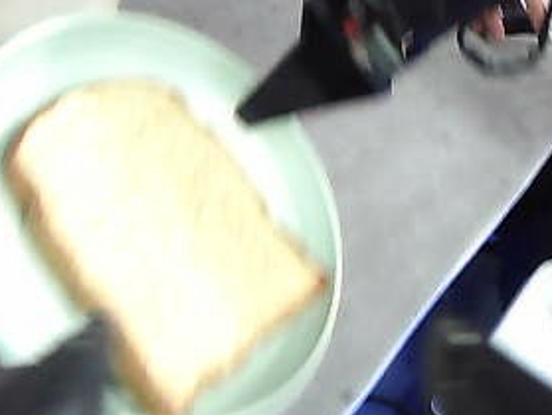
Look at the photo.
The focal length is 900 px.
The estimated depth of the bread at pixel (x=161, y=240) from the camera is 42.7cm.
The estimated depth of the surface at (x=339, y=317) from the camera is 58.3cm.
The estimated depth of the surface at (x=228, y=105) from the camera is 47.8cm.
